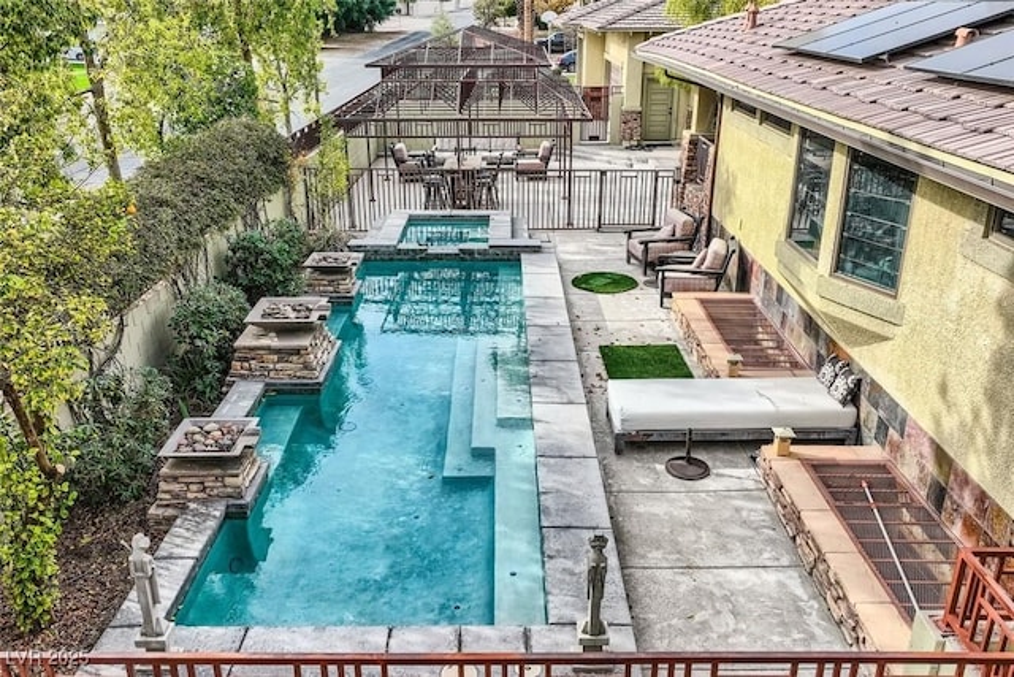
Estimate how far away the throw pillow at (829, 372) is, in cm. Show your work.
Opposite edges: (836, 354), (822, 384)
Real size ≈ 38.2 cm
Size in pixels = sqrt((836 - 822)^2 + (384 - 354)^2) = 33 px
Focal length ≈ 810 px
Distance from the camera = focal length * real size / size in pixels = 810 * 38.2 / 33 = 937.6 cm
